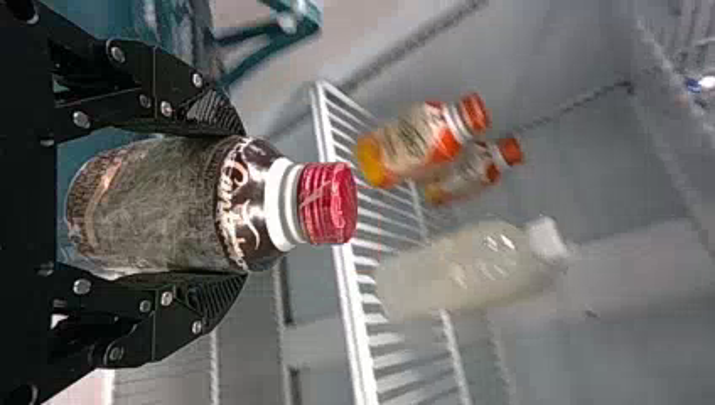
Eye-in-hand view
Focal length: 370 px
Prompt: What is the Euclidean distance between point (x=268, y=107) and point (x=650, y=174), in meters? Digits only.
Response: 0.489

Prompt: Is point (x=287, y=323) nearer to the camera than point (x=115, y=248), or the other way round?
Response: point (x=115, y=248)

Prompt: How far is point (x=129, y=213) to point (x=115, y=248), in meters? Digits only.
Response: 0.019

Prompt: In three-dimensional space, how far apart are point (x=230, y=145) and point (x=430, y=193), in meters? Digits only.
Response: 0.354

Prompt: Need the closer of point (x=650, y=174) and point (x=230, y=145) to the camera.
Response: point (x=230, y=145)

